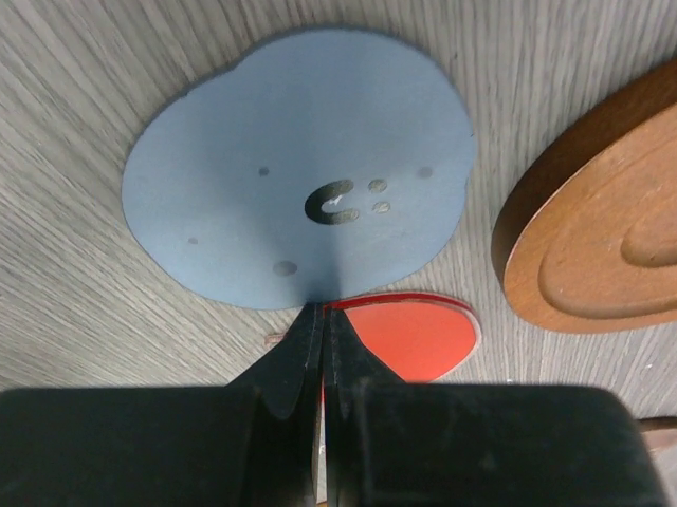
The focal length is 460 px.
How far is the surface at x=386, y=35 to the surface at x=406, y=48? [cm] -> 0.4 cm.
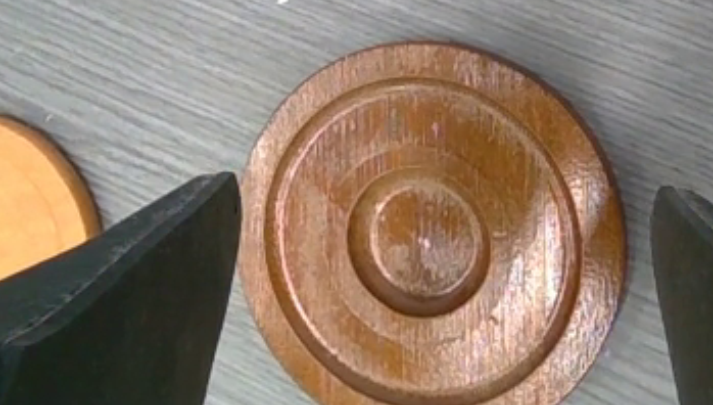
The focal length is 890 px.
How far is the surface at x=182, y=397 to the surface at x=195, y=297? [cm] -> 1.4 cm.
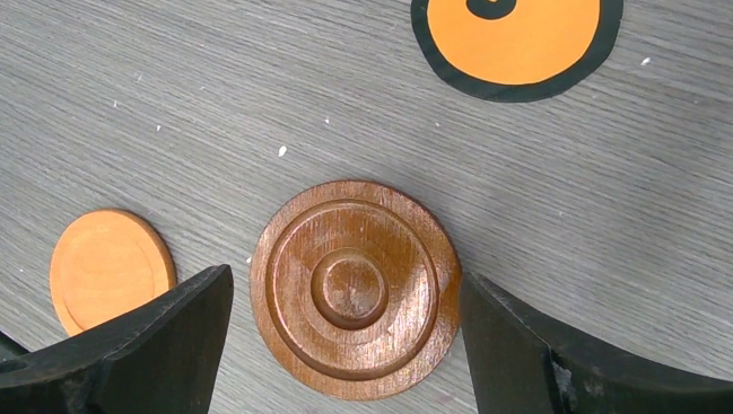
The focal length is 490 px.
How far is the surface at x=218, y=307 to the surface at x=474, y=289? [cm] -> 7.1 cm.
